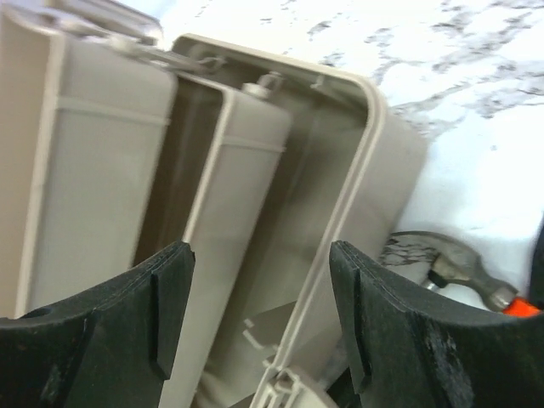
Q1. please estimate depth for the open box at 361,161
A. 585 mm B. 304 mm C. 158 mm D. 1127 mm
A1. C.

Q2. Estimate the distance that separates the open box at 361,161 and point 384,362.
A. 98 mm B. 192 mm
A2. A.

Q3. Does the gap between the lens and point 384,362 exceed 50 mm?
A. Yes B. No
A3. A.

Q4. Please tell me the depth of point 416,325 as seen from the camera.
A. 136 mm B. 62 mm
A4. B.

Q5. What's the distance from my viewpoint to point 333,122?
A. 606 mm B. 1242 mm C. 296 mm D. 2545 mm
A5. C.

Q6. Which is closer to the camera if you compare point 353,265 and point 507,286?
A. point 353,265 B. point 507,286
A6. A.

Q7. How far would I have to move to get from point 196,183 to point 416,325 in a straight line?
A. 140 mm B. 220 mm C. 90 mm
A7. B.

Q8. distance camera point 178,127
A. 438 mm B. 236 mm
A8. B.

